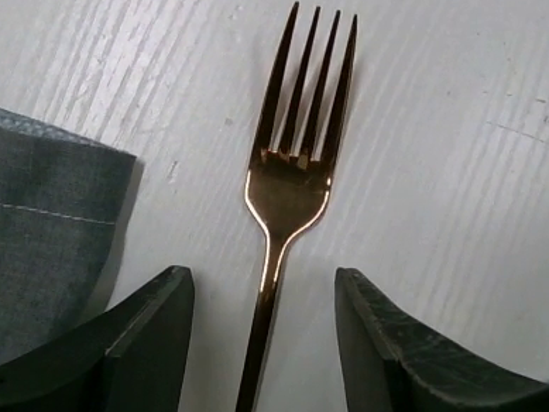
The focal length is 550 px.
<question>Give a pixel on the copper fork, and its distance along the optical axis in cm. It may not be in the frame, in which case answer can't see it.</question>
<answer>(x=292, y=174), 15 cm</answer>
<question>Tell me how far into the scene the spot at (x=78, y=45) sits, measured from the camera. (in cm) A rough figure will do.</question>
<answer>15 cm</answer>
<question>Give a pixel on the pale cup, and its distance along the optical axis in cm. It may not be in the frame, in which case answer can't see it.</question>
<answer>can't see it</answer>
<question>Locate a white table and estimate the distance from the camera (cm). It may not be in the frame, in which case answer can't see it.</question>
<answer>(x=532, y=41), 16 cm</answer>
